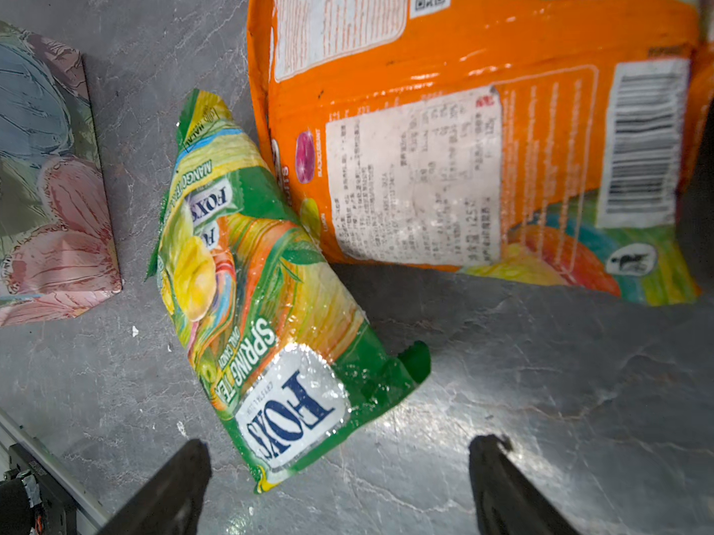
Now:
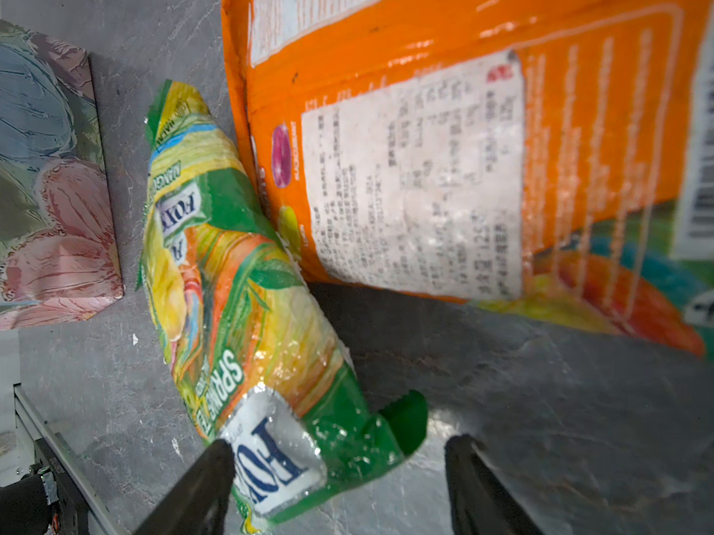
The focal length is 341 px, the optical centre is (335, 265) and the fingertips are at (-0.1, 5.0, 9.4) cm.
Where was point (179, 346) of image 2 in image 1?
[201, 325]
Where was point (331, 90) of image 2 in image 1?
[352, 105]
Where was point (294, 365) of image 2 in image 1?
[324, 324]
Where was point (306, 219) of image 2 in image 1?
[327, 208]
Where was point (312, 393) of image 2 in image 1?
[340, 345]
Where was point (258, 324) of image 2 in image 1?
[291, 293]
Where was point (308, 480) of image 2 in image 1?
[332, 420]
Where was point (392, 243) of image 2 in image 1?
[402, 225]
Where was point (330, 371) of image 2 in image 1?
[354, 326]
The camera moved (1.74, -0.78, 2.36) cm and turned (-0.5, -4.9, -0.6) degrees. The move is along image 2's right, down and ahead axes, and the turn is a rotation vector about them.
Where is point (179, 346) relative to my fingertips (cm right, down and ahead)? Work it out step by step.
In image 1: (201, 325)
Lens distortion: small
With the camera's turn undone = (201, 325) rotated by (0.5, 4.9, 0.6) degrees = (233, 319)
Parallax in x = 233 - 179 = 54 px
Pixels from centre = 233 - 335 = -102 px
Depth = (focal length * move right - pixels from centre * move ahead) / parallax = (341 * 1.74 - (-102) * 2.36) / 54 = (593.34 - (-240.72)) / 54 = 834.06 / 54 = 15.4 cm
Right of the camera ≈ -7.1 cm
Down from the camera ≈ 3.5 cm
Offset = (right, down, depth) - fingertips = (-7.1, 3.5, 15.4) - (-0.1, 5.0, 9.4) = (-7.0, -1.5, 6.0) cm
If I closed now, would that point be between the fingertips? no
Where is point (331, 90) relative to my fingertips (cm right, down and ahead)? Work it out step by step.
In image 1: (352, 105)
Lens distortion: small
With the camera's turn undone = (352, 105) rotated by (0.5, 4.9, 0.6) degrees = (383, 100)
Parallax in x = 383 - 331 = 52 px
Pixels from centre = 383 - 335 = 48 px
Depth = (focal length * move right - pixels from centre * move ahead) / parallax = (341 * 1.74 - 48 * 2.36) / 52 = (593.34 - 113.28) / 52 = 480.06 / 52 = 9.2 cm
Right of the camera ≈ -0.1 cm
Down from the camera ≈ -4.4 cm
Offset = (right, down, depth) - fingertips = (-0.1, -4.4, 9.2) - (-0.1, 5.0, 9.4) = (0.0, -9.4, -0.2) cm
If I closed now, would that point be between the fingertips? no
